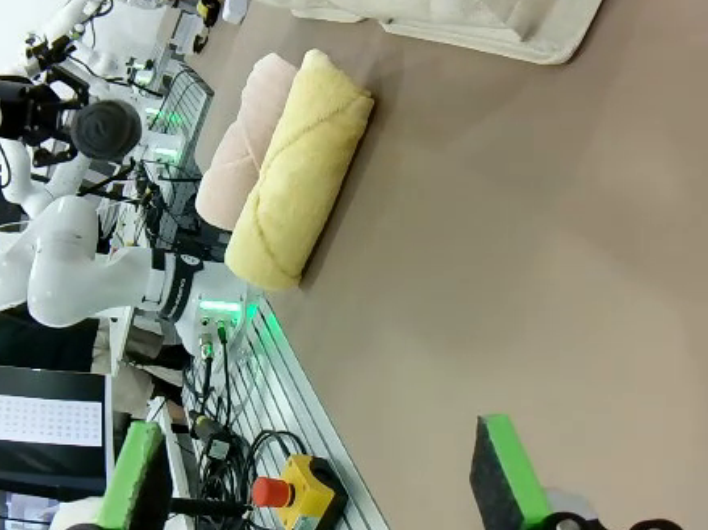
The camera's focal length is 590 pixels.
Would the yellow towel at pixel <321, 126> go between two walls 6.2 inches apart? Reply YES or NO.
YES
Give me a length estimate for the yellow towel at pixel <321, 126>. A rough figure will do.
Around 9 inches, longest side.
